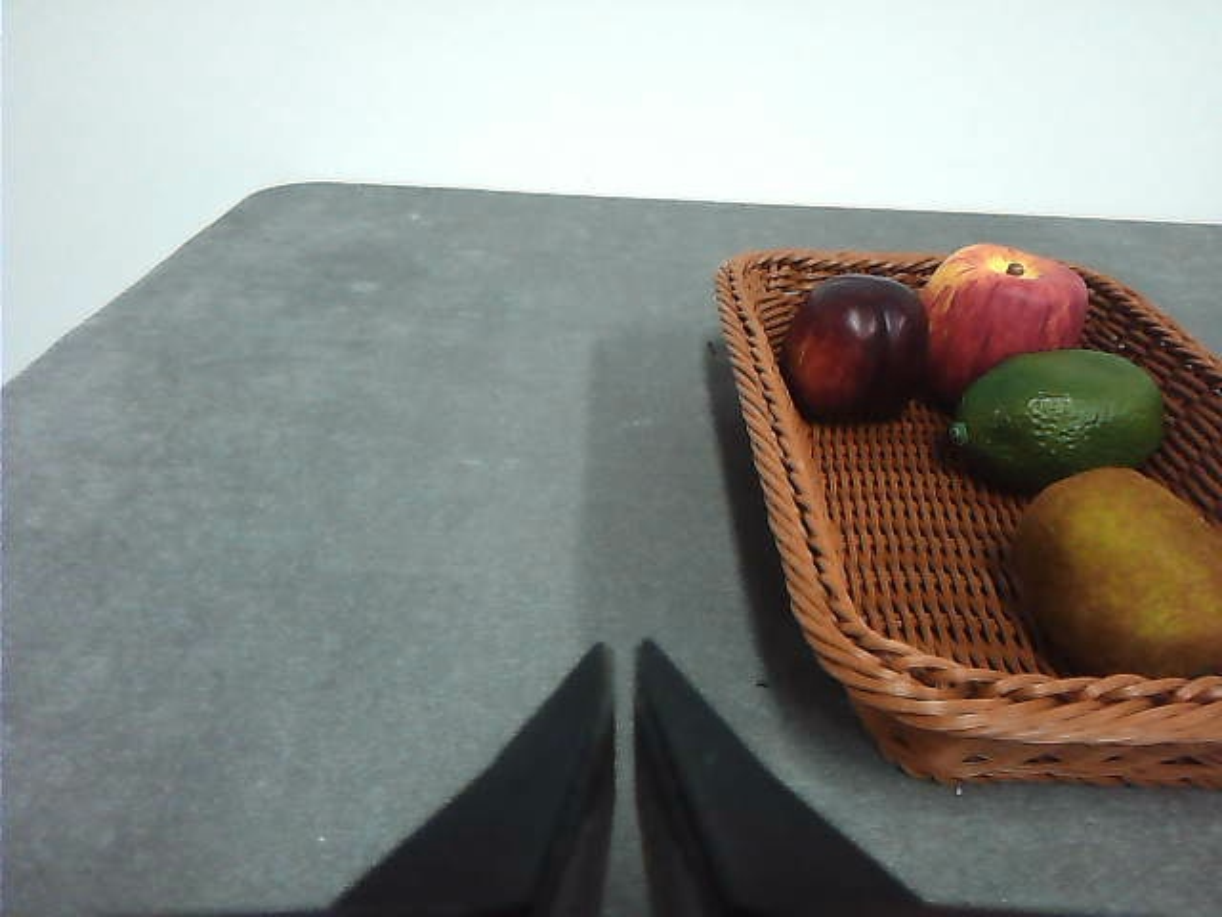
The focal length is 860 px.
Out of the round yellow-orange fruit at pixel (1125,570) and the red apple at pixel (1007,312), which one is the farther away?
The red apple.
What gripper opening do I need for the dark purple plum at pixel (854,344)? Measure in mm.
Roughly 61 mm.
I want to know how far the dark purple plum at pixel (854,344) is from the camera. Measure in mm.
Roughly 364 mm.
